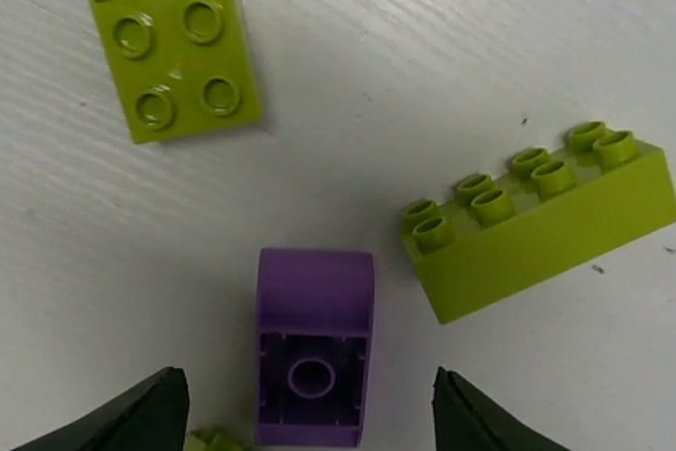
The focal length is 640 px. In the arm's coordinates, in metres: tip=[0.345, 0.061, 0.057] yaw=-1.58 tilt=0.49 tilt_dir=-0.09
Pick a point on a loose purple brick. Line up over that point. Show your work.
Loose purple brick: at (313, 347)
Going straight down, the gripper lands at: (309, 338)
Gap right in the picture ≈ 0.002 m
Gap up in the picture ≈ -0.004 m
Picture right, in the arm's axes = (cos(yaw), sin(yaw)) = (cos(-1.58), sin(-1.58)) = (-0.009, -1.000)
Picture up, in the arm's axes = (-sin(yaw), cos(yaw)) = (1.000, -0.009)
Move = gap right × picture right + gap up × picture up = 0.002 × (-0.009, -1.000) + (-0.004) × (1.000, -0.009) = (-0.004, -0.002) m
Target = tip + move = (0.345, 0.061) + (-0.004, -0.002) = (0.341, 0.059) m
Length of the move = √((-0.004)² + (-0.002)²) = 0.004 m
Lined up before moving (within 0.02 m)? 0.004 < 0.02, so yes
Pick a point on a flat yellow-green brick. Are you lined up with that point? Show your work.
Flat yellow-green brick: at (166, 28)
Going straight down, the gripper lands at: (309, 338)
Gap right in the picture ≈ -0.031 m
Gap up in the picture ≈ 0.078 m
Picture right, in the arm's axes = (cos(yaw), sin(yaw)) = (cos(-1.58), sin(-1.58)) = (-0.009, -1.000)
Picture up, in the arm's axes = (-sin(yaw), cos(yaw)) = (1.000, -0.009)
Move = gap right × picture right + gap up × picture up = -0.031 × (-0.009, -1.000) + 0.078 × (1.000, -0.009) = (0.078, 0.030) m
Target = tip + move = (0.345, 0.061) + (0.078, 0.030) = (0.423, 0.091) m
Length of the move = √(0.078² + 0.030²) = 0.084 m
Lined up (within 0.02 m)? 0.084 ≥ 0.02, so no
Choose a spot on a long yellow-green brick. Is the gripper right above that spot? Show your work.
Long yellow-green brick: at (542, 232)
Going straight down, the gripper lands at: (309, 338)
Gap right in the picture ≈ 0.057 m
Gap up in the picture ≈ 0.033 m
Picture right, in the arm's axes = (cos(yaw), sin(yaw)) = (cos(-1.58), sin(-1.58)) = (-0.009, -1.000)
Picture up, in the arm's axes = (-sin(yaw), cos(yaw)) = (1.000, -0.009)
Move = gap right × picture right + gap up × picture up = 0.057 × (-0.009, -1.000) + 0.033 × (1.000, -0.009) = (0.032, -0.057) m
Target = tip + move = (0.345, 0.061) + (0.032, -0.057) = (0.377, 0.004) m
Length of the move = √(0.032² + (-0.057)²) = 0.065 m
Lined up (within 0.02 m)? 0.065 ≥ 0.02, so no
